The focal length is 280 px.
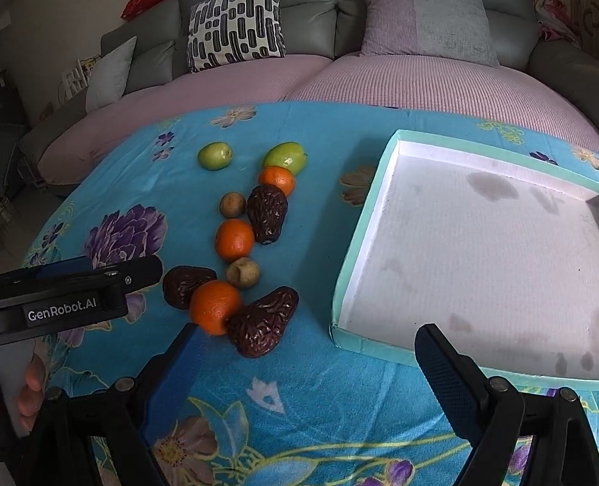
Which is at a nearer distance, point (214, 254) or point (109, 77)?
point (214, 254)

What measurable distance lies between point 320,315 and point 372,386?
60 mm

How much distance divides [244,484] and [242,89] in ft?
2.305

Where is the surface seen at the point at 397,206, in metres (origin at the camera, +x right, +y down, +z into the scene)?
(0.086, -0.032, 0.234)

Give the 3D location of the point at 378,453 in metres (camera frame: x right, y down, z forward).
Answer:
(0.043, 0.115, 0.116)

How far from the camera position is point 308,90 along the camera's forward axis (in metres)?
0.513

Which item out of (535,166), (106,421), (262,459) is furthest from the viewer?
(535,166)

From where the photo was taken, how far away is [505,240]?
18.7cm

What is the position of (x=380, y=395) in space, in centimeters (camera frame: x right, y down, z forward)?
(4.7, 8.9, 14.0)

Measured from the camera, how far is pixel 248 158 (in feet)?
1.127

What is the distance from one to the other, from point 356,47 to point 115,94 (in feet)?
3.880

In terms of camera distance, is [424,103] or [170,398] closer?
[170,398]

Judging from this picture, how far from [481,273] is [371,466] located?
0.153 meters

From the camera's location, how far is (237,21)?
0.712 metres

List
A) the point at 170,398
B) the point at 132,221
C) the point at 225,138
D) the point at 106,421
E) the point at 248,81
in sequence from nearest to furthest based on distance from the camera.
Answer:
the point at 106,421
the point at 170,398
the point at 132,221
the point at 225,138
the point at 248,81

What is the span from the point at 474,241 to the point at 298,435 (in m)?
0.192

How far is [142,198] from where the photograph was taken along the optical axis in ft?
1.079

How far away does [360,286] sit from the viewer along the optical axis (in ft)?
0.623

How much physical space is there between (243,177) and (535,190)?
1.102 ft

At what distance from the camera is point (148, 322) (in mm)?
201

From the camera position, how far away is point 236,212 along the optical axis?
0.852 feet

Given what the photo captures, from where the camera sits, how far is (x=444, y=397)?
0.075 m
